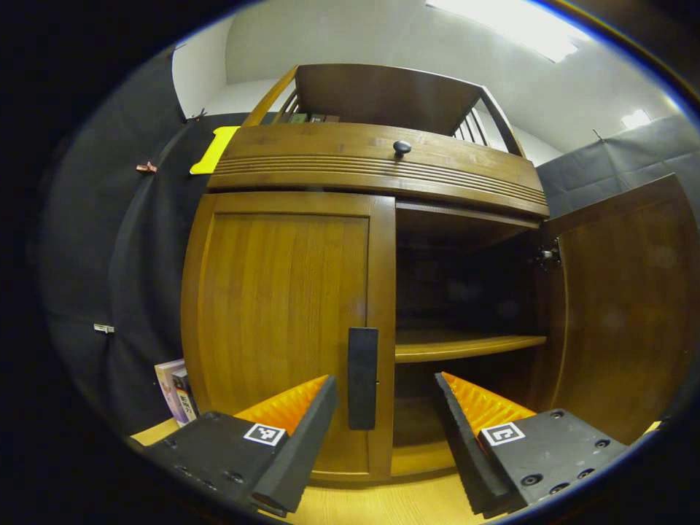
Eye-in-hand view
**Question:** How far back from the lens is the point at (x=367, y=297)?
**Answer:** About 25.3 centimeters

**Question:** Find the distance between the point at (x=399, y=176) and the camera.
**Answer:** About 29.2 centimeters

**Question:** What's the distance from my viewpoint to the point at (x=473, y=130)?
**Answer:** About 55.0 centimeters

